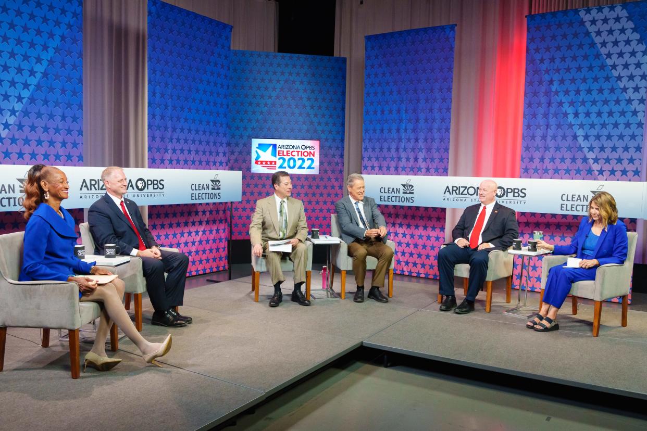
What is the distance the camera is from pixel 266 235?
17.4 ft

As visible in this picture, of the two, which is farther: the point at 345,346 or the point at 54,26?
the point at 54,26

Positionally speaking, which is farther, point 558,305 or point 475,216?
point 475,216

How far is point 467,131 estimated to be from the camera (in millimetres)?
6453

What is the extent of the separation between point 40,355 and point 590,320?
15.0ft

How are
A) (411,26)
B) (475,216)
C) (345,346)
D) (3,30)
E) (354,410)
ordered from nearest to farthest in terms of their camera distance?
(354,410)
(345,346)
(3,30)
(475,216)
(411,26)

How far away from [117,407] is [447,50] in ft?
18.0

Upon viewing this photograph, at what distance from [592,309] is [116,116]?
5395 mm

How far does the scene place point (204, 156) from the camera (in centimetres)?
664

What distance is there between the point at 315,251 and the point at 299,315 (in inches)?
128

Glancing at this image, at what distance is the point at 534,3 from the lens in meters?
6.16

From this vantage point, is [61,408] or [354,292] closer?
[61,408]

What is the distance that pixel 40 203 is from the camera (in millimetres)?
3285

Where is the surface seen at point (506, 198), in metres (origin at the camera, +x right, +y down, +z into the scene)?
(2.09, -0.20, 5.91)

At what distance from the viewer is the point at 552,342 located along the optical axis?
13.4 feet

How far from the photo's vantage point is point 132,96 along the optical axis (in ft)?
19.0

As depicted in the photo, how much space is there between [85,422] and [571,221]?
5.25m

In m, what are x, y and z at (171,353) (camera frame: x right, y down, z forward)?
(-1.08, 0.98, 3.68)

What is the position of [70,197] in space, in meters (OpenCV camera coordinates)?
(-2.33, -0.17, 4.78)

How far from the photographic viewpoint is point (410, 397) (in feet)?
11.3

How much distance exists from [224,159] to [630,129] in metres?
4.82

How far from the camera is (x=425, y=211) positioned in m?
6.74

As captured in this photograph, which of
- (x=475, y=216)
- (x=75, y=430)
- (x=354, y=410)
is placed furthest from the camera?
(x=475, y=216)
